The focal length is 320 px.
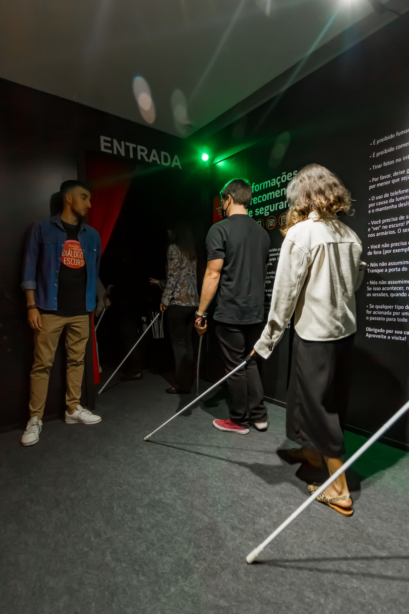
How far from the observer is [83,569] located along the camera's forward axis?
1219 millimetres

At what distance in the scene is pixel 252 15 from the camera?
2.19 metres

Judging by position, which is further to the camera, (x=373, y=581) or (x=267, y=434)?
(x=267, y=434)

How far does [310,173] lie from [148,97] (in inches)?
87.3

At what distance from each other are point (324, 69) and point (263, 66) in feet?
1.76

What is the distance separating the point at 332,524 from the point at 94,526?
1.08 m

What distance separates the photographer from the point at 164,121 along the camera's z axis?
338 cm

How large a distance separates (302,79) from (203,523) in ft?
10.5

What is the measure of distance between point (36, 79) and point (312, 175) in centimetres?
263

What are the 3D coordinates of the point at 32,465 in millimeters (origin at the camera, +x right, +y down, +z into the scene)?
(-1054, 975, 1948)

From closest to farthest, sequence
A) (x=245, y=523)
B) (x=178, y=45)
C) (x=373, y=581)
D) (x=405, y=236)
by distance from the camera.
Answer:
(x=373, y=581) < (x=245, y=523) < (x=405, y=236) < (x=178, y=45)

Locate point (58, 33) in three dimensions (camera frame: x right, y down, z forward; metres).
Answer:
(-1.03, -1.94, 2.25)

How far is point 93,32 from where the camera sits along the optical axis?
226cm

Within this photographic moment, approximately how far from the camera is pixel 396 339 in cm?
211

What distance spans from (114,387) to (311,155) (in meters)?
2.92

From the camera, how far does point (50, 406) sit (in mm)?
2635

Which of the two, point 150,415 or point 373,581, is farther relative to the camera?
point 150,415

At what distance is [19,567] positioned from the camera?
123cm

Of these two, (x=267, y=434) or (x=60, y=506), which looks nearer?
(x=60, y=506)

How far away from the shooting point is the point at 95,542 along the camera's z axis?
1.35m

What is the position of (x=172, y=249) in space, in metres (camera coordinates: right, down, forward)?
(-0.31, -0.55, 3.04)

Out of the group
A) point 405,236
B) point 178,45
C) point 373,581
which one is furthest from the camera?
point 178,45

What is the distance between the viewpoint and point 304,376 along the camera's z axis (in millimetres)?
1508
